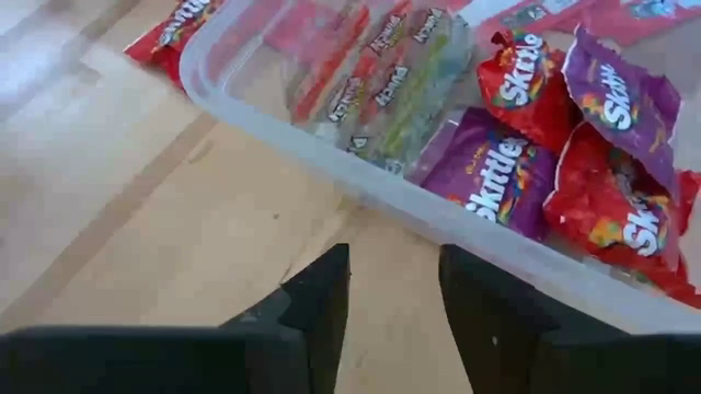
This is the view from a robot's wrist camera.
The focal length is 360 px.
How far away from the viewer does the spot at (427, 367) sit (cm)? 15.1cm
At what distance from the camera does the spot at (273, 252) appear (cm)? 17.4cm
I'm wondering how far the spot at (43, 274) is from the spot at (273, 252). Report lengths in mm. 114mm
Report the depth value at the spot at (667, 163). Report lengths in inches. 6.2in
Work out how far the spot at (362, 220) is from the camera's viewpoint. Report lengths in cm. 17.9cm
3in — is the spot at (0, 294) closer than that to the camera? no
